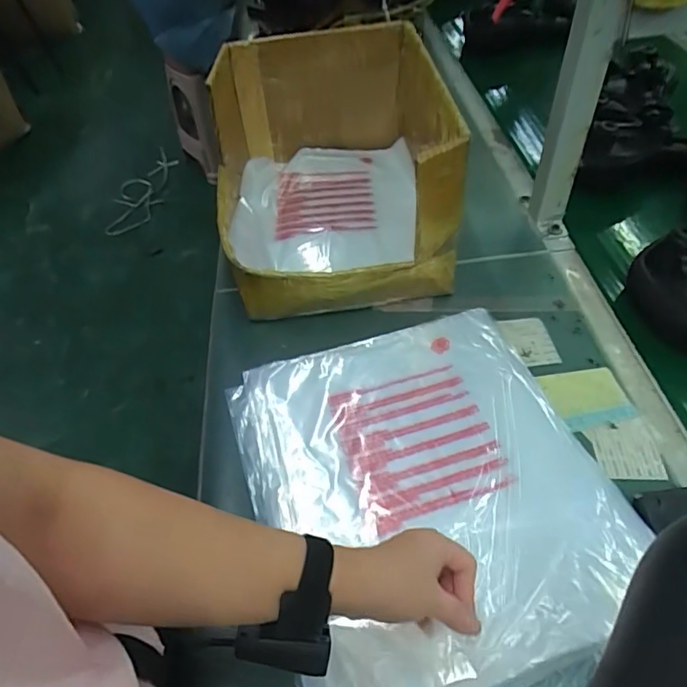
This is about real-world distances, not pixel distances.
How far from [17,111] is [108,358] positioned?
1.03 m

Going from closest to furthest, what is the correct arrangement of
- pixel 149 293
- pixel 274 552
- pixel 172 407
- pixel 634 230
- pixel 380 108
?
pixel 274 552
pixel 634 230
pixel 380 108
pixel 172 407
pixel 149 293

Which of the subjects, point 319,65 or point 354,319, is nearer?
point 354,319

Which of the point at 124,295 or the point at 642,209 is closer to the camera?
the point at 642,209

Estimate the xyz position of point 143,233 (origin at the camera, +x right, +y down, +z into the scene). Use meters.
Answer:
(-0.674, -0.368, 1.737)

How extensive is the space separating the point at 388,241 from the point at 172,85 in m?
1.20

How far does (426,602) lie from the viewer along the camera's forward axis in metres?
0.39

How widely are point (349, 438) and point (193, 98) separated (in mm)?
1351

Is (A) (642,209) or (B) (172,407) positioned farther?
(B) (172,407)

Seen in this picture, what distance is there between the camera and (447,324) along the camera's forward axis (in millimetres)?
676

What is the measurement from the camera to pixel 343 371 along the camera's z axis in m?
0.64

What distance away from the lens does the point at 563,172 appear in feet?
2.32

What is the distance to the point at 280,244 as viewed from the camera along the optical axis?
0.78 m

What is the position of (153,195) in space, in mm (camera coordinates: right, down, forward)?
(-682, -531, 1854)

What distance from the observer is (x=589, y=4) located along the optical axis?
528 mm

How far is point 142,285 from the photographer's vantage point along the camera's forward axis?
1628mm

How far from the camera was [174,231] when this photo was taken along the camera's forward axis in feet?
5.64

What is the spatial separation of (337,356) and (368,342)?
1.74 inches

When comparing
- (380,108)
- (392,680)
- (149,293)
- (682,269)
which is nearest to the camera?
(392,680)

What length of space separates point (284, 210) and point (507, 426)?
0.48 m

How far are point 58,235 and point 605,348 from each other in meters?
1.77

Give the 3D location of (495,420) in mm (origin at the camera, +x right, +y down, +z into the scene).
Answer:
(172, 86, 582)

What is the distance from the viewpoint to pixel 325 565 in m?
0.37
